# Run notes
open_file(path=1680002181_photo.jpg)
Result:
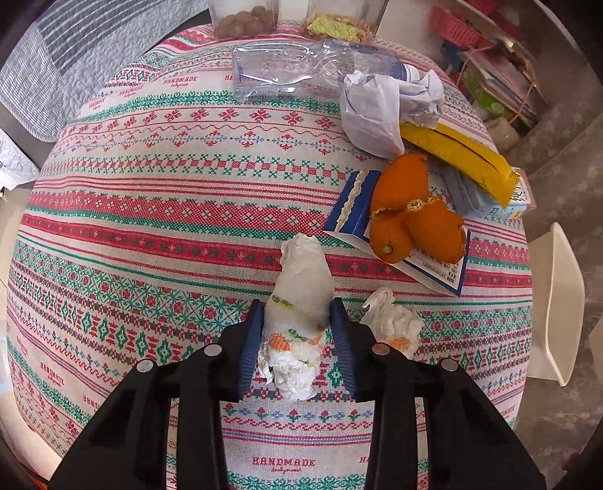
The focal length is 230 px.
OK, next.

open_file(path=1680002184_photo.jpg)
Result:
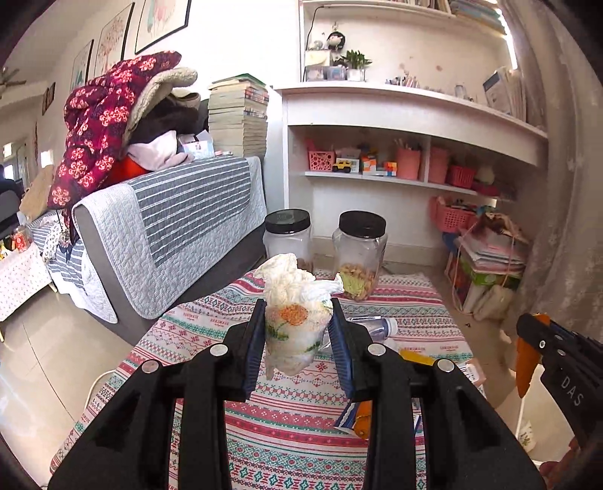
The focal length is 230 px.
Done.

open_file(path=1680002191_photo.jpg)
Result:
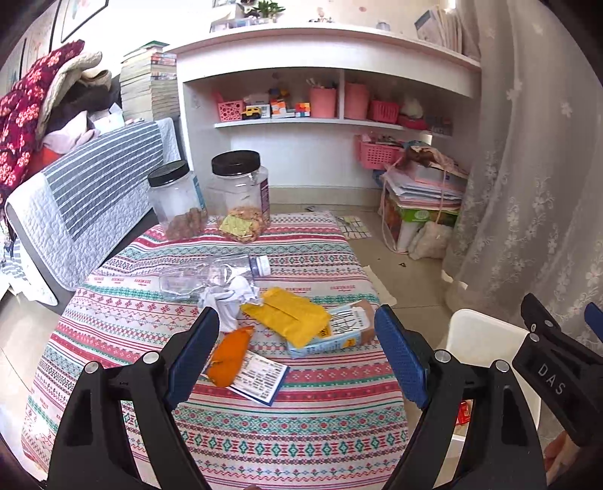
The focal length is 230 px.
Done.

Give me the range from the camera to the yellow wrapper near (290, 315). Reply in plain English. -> 27.3 centimeters, roughly.
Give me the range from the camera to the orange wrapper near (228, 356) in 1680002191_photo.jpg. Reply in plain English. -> Close to 23.8 centimeters.
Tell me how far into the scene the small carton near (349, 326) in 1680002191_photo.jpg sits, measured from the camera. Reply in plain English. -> That's 26.9 centimeters.
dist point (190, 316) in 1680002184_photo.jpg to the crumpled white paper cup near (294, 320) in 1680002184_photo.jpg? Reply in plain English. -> Looks like 39.4 centimeters.
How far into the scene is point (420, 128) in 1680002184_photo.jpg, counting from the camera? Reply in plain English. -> The depth is 50.8 centimeters.
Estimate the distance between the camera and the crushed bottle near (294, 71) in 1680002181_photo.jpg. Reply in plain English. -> Around 15.0 centimeters.
